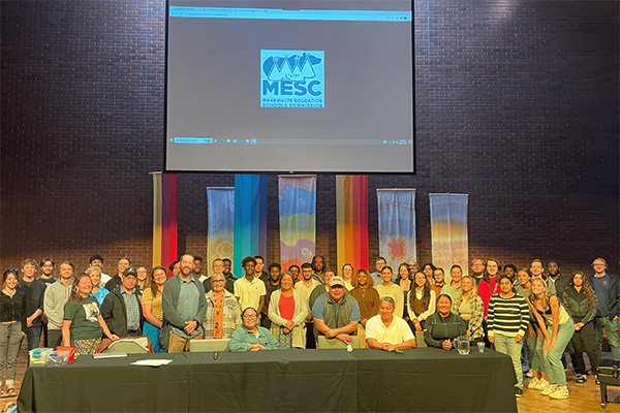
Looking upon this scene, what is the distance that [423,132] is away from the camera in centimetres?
991

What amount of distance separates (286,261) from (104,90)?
4.22 meters

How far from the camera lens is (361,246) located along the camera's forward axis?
31.1 ft

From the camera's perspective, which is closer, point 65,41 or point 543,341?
point 543,341

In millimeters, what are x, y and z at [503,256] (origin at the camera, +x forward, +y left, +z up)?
(9805, -3386, -876)

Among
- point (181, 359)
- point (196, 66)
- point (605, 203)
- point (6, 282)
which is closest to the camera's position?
point (181, 359)

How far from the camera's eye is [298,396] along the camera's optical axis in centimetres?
436

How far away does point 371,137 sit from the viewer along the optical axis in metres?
8.64

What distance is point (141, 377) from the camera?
423 cm

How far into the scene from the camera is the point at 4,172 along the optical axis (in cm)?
924

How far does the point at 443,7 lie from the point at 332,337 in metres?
6.90

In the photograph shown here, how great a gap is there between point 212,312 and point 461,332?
2572 millimetres

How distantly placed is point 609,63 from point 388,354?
8.30 m

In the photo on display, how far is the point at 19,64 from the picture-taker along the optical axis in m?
9.36

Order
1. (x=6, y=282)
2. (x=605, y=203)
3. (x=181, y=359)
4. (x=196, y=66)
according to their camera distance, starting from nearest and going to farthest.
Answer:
1. (x=181, y=359)
2. (x=6, y=282)
3. (x=196, y=66)
4. (x=605, y=203)

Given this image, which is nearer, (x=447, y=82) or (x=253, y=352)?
(x=253, y=352)

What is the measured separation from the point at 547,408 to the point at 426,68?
6.25m

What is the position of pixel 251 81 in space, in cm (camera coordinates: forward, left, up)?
(859, 89, 192)

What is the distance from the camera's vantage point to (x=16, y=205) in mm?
9195

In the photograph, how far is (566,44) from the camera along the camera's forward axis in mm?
10141

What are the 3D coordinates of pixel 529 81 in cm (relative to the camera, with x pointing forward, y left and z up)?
(1006, -394, 225)

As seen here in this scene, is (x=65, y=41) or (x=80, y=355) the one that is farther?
(x=65, y=41)

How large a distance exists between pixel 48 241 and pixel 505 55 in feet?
27.9
